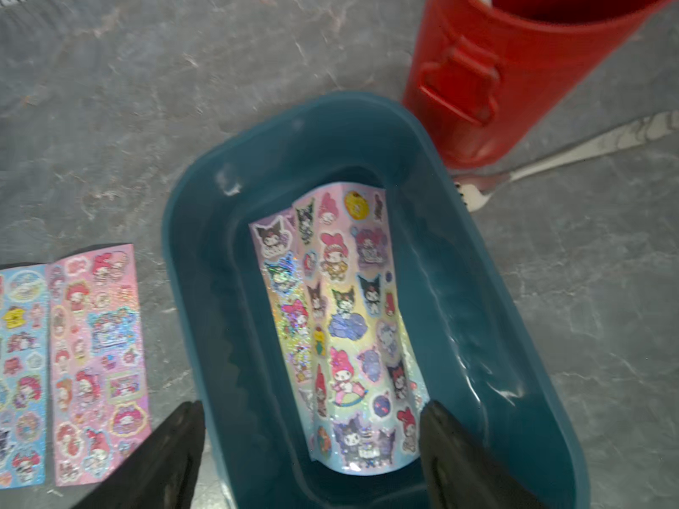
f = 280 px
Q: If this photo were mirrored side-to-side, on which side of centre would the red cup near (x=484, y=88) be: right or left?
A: left
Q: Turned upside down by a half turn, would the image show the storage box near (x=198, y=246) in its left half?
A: no
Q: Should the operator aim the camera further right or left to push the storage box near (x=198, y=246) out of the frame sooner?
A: right
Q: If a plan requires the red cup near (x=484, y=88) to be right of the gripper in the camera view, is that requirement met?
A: yes
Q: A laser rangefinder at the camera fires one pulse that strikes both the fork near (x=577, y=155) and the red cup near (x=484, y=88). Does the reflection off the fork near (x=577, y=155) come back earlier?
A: no
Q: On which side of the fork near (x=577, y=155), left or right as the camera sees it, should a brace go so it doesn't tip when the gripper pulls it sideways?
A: left
